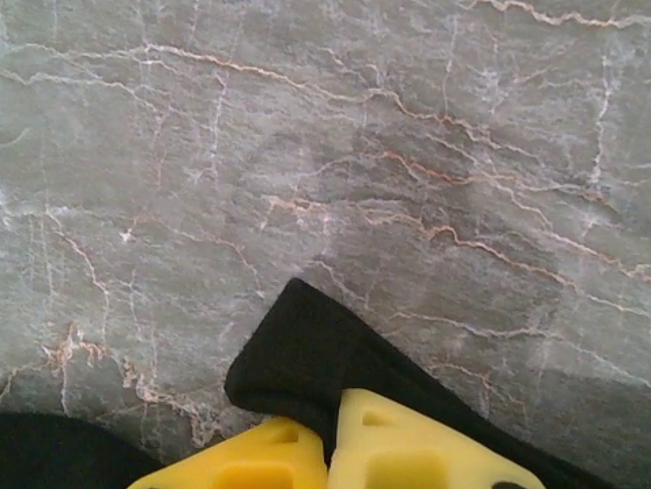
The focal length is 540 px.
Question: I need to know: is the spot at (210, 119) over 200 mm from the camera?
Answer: No.

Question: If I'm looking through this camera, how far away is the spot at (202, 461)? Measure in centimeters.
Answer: 7.2 cm.

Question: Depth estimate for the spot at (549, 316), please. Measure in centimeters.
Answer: 9.7 cm.

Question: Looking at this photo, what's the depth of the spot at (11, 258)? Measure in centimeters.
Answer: 10.8 cm.

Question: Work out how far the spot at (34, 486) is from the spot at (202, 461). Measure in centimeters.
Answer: 5.4 cm.

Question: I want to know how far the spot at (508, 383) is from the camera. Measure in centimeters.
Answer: 9.9 cm.

